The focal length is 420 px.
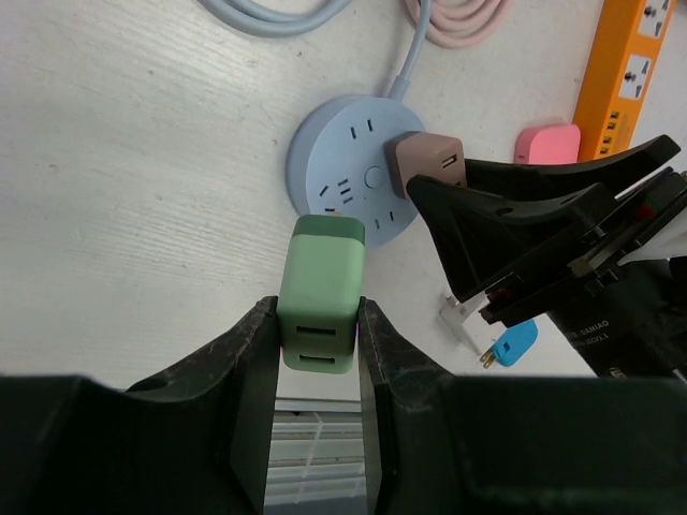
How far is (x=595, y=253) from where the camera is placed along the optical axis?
0.529ft

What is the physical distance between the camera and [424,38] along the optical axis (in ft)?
0.932

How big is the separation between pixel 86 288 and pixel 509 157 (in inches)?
13.54

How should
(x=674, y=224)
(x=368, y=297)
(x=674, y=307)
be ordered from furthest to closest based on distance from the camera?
1. (x=368, y=297)
2. (x=674, y=307)
3. (x=674, y=224)

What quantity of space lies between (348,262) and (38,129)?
18.6 centimetres

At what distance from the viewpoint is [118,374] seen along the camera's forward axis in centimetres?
27.9

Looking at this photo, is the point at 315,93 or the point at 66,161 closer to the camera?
the point at 66,161

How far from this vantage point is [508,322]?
0.725 feet

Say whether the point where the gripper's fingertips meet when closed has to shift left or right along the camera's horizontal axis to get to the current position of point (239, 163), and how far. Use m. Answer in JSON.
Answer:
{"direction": "left", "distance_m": 0.055}

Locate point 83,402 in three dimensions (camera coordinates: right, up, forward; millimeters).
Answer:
(-20, -11, 33)

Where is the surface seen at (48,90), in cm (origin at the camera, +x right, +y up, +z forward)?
(-14.5, 8.6, 21.1)

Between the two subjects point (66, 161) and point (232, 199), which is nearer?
point (66, 161)

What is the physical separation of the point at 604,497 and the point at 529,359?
20.86 inches

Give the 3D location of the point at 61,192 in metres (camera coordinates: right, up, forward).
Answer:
(-0.150, 0.038, 0.229)

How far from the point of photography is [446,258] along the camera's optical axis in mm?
245

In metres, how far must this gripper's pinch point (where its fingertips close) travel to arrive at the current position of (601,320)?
0.129

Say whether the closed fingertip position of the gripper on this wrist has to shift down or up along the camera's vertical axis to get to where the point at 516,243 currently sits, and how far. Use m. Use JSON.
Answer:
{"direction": "up", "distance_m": 0.025}

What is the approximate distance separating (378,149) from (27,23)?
194 millimetres

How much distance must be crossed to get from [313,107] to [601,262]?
0.634ft

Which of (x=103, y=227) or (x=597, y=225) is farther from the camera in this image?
(x=103, y=227)

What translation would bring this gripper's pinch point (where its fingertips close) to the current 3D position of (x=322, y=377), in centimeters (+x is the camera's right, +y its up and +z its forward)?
(-0.5, -7.8, 19.7)

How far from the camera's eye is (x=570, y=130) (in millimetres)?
372

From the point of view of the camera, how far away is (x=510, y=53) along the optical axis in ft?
1.093

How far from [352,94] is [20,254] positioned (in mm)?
221

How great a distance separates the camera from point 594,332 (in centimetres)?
19.0

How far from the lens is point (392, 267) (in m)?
0.354

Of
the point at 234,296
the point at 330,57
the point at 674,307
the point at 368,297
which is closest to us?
the point at 674,307
